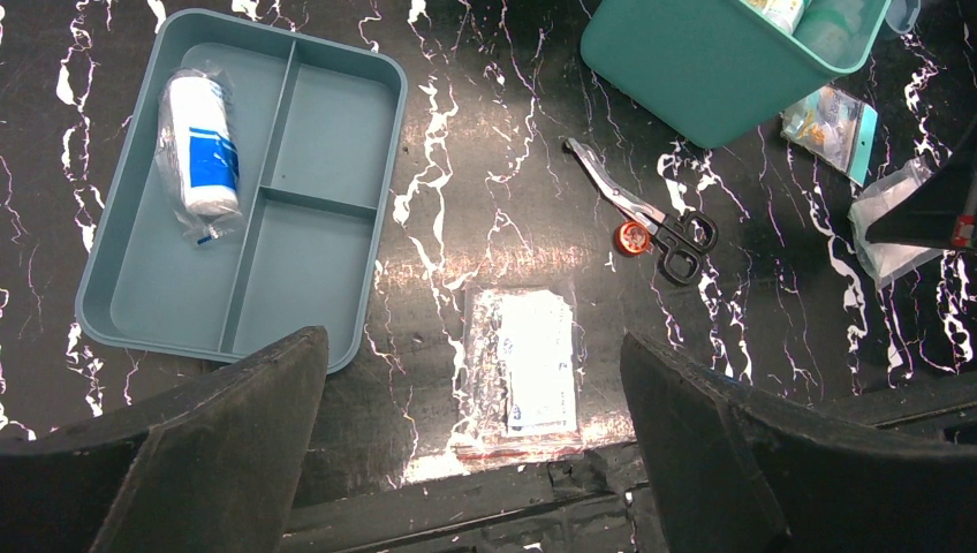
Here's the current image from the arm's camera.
**Question:** Would moving the small orange roll located at (630,239) leftward in the camera view bring it horizontally closer to the wrapped bandage roll located at (198,151)?
Options: no | yes
**Answer:** yes

**Question:** In a horizontally mirrored copy of this shot, the small orange roll located at (630,239) sits on which side of the wrapped bandage roll located at (198,151), right or left?
Options: right | left
**Answer:** left

